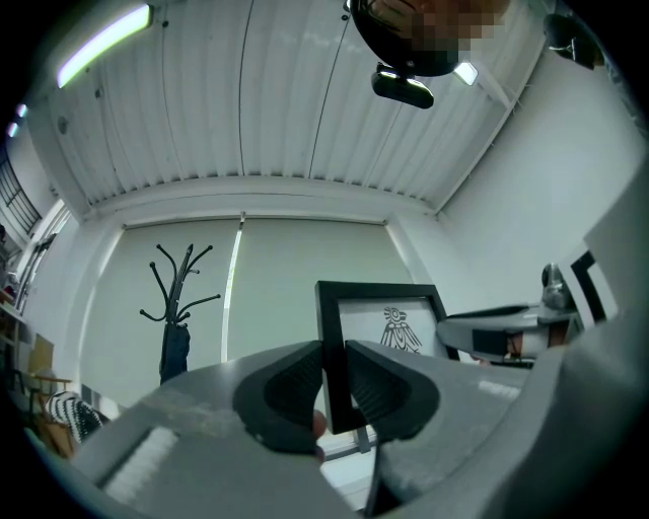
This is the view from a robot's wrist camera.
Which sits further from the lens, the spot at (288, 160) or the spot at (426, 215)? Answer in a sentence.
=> That would be the spot at (426, 215).
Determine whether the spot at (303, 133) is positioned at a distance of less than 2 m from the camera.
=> yes
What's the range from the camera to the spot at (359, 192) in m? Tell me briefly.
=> Looks like 1.68 m.
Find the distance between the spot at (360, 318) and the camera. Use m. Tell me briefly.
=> Roughly 0.13 m.
